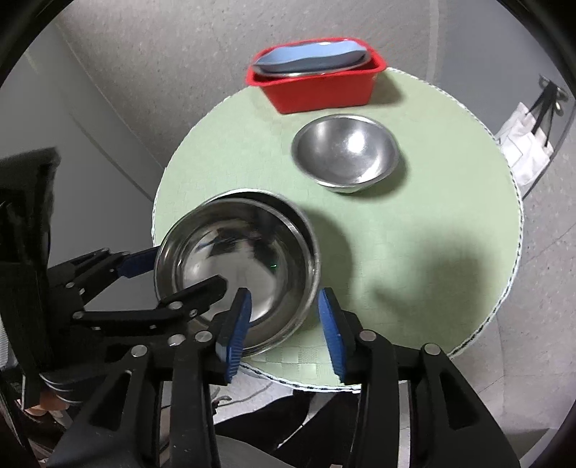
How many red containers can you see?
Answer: Just one
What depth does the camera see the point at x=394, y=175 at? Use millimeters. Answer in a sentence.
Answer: Looking through the camera, the point at x=394, y=175 is about 226 millimeters away.
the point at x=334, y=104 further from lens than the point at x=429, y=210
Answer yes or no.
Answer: Yes
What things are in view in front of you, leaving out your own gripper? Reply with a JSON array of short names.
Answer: ["metal bowls", "red container", "blue-grey object", "round green table", "white bag with black strap"]
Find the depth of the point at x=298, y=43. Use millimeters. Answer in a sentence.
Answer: The depth of the point at x=298, y=43 is 317 millimeters.
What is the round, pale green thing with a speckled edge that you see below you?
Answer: It is a round table.
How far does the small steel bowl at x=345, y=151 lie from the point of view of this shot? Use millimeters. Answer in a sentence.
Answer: In this image, the depth of the small steel bowl at x=345, y=151 is roughly 245 millimeters.
